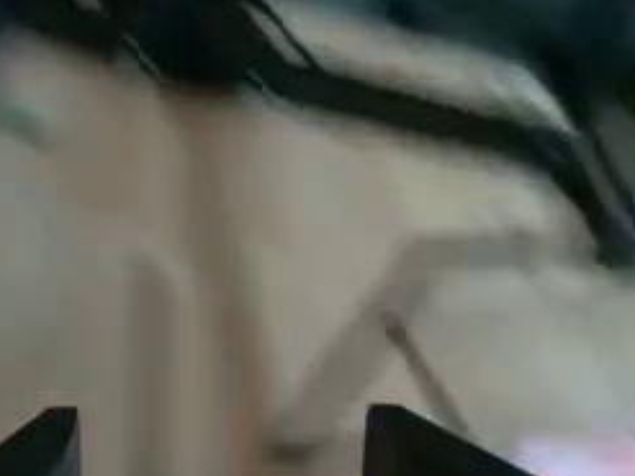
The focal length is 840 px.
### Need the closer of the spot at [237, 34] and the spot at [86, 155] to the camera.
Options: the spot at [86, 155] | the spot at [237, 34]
the spot at [86, 155]

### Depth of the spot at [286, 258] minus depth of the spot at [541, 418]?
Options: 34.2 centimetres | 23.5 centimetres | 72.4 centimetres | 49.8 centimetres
23.5 centimetres

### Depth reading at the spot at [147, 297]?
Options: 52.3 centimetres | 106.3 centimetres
52.3 centimetres

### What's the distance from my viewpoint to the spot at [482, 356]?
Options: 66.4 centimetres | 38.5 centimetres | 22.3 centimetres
38.5 centimetres

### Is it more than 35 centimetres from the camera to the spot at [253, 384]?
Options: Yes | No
Yes

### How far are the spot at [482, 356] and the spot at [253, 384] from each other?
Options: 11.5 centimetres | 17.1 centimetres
17.1 centimetres

